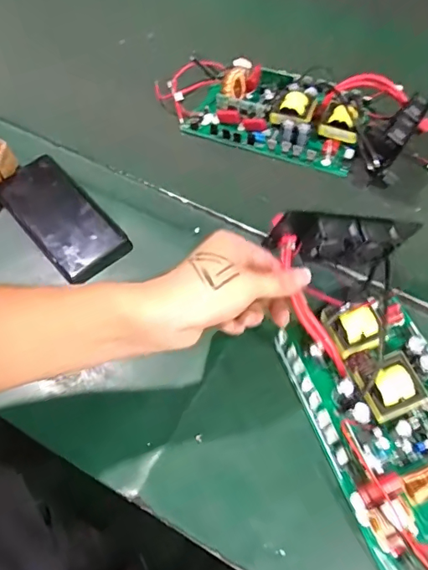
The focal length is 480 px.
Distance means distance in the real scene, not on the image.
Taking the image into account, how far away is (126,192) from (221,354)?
23.3 cm

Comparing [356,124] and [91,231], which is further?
[356,124]

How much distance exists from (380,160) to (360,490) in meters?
0.351

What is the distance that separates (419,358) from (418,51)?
53.9cm

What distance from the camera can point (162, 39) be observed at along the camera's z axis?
184.2cm

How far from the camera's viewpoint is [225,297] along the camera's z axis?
351mm

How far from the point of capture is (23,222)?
0.528 metres

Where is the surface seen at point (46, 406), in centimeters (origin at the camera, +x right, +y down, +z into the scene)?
(-15.1, 11.0, 43.7)

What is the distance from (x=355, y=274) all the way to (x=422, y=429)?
0.525 ft

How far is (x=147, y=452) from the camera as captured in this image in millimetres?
409

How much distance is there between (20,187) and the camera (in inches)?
21.81

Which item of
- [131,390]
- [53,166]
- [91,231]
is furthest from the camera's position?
[53,166]

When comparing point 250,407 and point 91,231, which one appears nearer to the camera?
point 250,407

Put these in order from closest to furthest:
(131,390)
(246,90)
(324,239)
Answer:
(324,239)
(131,390)
(246,90)

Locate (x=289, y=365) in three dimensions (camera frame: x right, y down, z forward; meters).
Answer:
(0.068, 0.072, 0.431)

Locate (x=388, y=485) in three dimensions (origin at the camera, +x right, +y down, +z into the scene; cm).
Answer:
(13.3, 15.3, 36.4)

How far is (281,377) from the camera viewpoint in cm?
43.1

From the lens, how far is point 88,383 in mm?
446

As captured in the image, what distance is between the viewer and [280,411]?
16.44 inches

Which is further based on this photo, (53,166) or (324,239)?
(53,166)

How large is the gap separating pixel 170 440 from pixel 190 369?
6.6cm

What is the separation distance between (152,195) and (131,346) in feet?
0.808

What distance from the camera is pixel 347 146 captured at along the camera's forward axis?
56.5 cm
